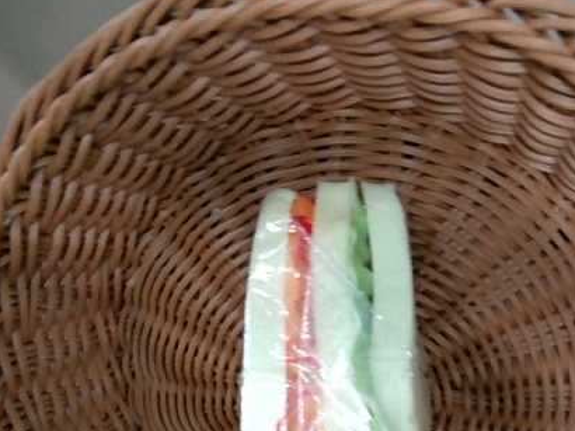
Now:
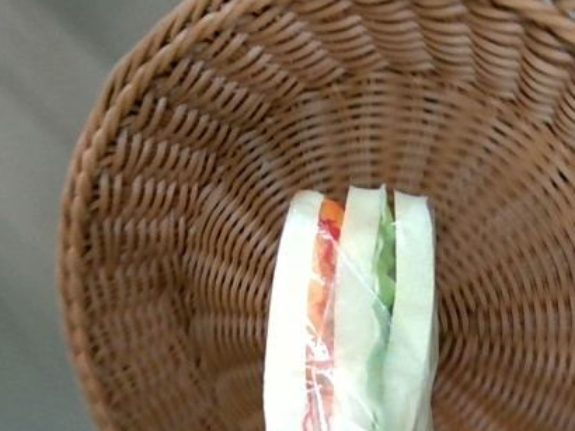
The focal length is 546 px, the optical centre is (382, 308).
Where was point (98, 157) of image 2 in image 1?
[6, 205]
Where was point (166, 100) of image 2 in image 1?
[91, 138]
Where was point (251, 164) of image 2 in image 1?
[200, 211]
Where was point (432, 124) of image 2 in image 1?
[412, 171]
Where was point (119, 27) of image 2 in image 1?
[43, 44]
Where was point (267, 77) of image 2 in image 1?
[216, 112]
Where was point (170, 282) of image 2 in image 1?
[104, 343]
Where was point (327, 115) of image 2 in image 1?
[289, 157]
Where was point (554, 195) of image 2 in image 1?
[553, 256]
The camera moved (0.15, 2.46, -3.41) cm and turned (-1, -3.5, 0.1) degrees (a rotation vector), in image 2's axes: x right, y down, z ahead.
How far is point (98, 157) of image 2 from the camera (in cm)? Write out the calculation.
Match in image 1: (6, 205)
Lens distortion: small
With the camera's turn undone = (6, 205) rotated by (1, 3.5, -0.1) degrees = (52, 200)
Shift in x = 52 − 98 = -46 px
Pixels from centre = 52 − 382 = -330 px
Depth = (focal length × move right − pixels from centre × move ahead) / shift = (546 × 0.15 − (-330) × (-3.41)) / (-46) = (81.9 − 1125.3) / (-46) = -1043.4 / (-46) = 22.7 cm
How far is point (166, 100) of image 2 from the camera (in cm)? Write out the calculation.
Match in image 1: (91, 138)
Lens distortion: small
With the camera's turn undone = (91, 138) rotated by (1, 3.5, -0.1) degrees = (131, 133)
Shift in x = 131 − 166 = -35 px
Pixels from centre = 131 − 382 = -251 px
Depth = (focal length × move right − pixels from centre × move ahead) / shift = (546 × 0.15 − (-251) × (-3.41)) / (-35) = (81.9 − 855.91) / (-35) = -774.01 / (-35) = 22.1 cm
